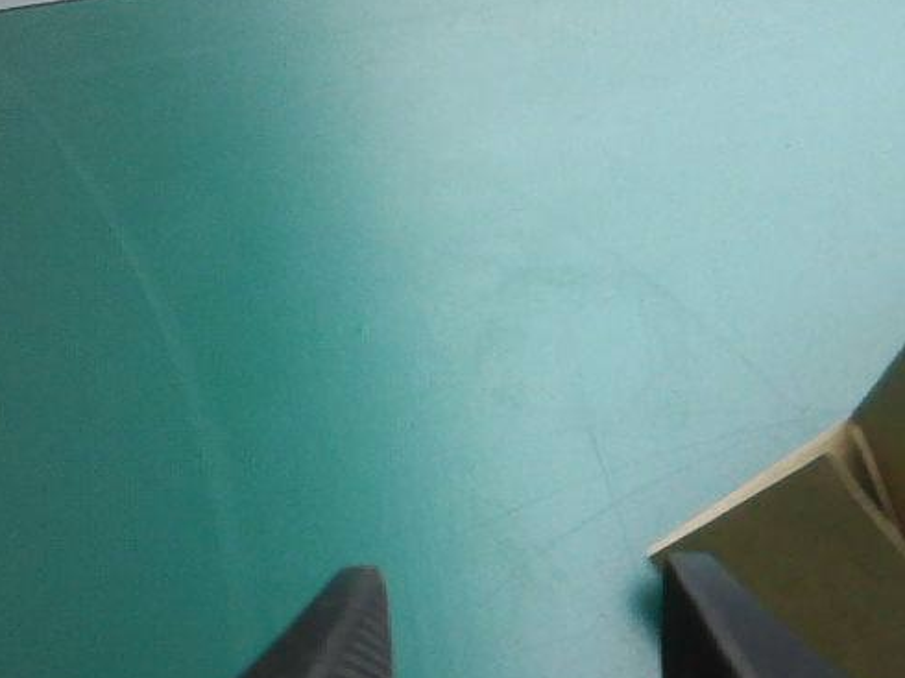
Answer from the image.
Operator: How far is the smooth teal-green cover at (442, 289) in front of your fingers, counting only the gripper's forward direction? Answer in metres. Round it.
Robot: Around 0.31 metres to go.
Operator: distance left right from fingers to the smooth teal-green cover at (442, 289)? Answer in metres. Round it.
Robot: 0.03 metres left.
